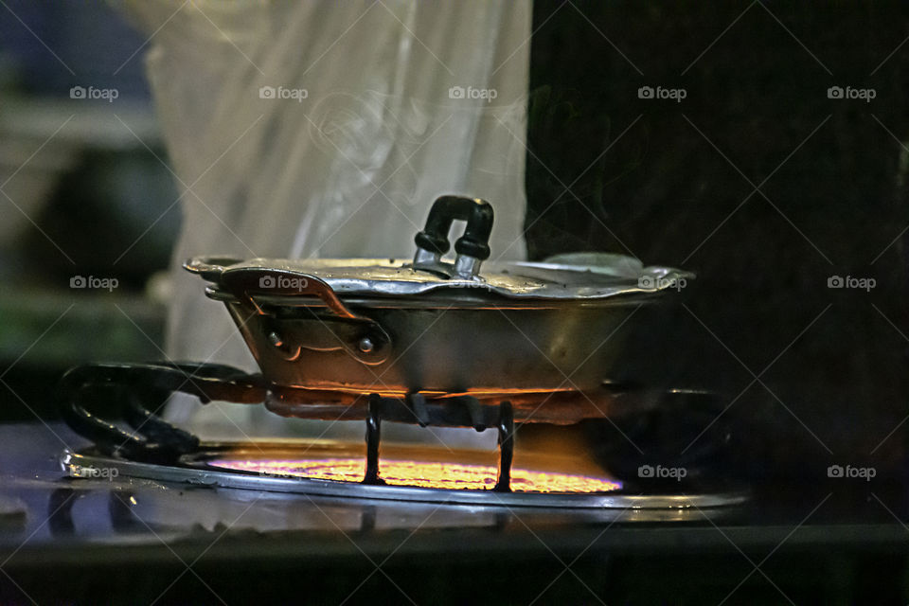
In this picture, how far from the camera is the pan lid at pixel 445,272, in cm? Leave out the unit.
=> 64.2
Give me the depth of the gas burner at pixel 397,473. Measure in cm. Leave out the unit.
=> 66.8
The stainless steel pan at pixel 435,313 — depth, in cm? Leave out the unit.
=> 60.5
Is the gas burner at pixel 397,473 the larger one, or is the pan lid at pixel 445,272?
=> gas burner
